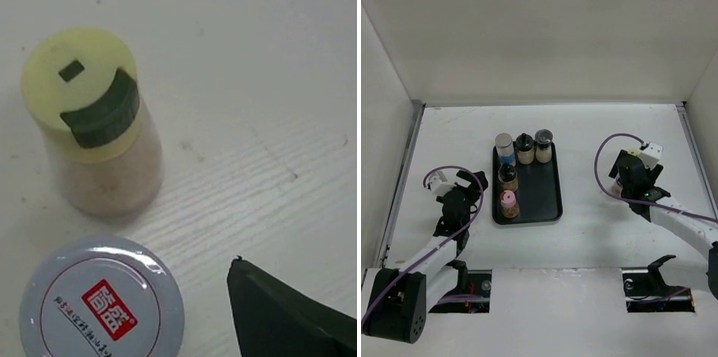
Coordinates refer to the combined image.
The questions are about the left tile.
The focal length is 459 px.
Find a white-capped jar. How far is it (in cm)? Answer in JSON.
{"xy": [102, 319], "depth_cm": 16.6}
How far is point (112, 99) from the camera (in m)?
0.175
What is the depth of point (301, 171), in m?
0.269
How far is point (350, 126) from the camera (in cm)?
27.2
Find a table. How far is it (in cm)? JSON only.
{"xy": [351, 70], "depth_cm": 28.1}
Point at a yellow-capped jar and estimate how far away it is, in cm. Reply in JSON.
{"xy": [93, 124], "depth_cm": 17.4}
